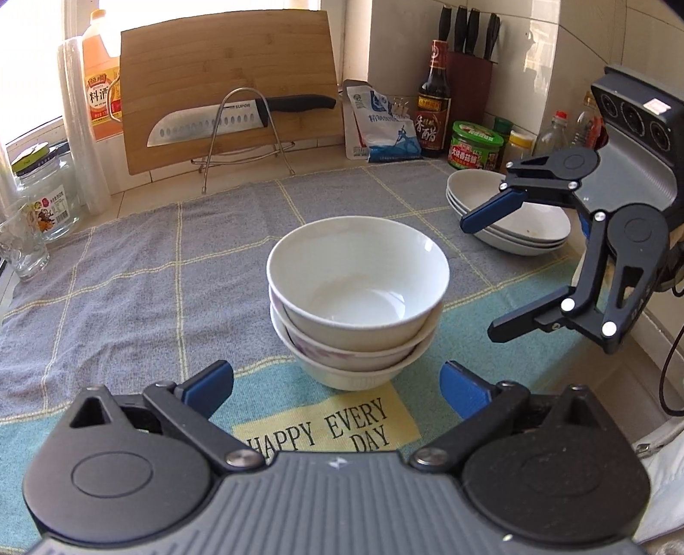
[request] So how far away from us is the towel located at 138,274 in this picture? Reply in plain English.
[reply] Maybe 300 millimeters.
[request] So how far away from us is the spot at 203,162 in this picture? Reply in plain English.
[reply] Maybe 432 millimeters.
[request] So how far away from us is the spot at 256,207 in this picture? Reply in plain English.
[reply] Maybe 403 millimeters.
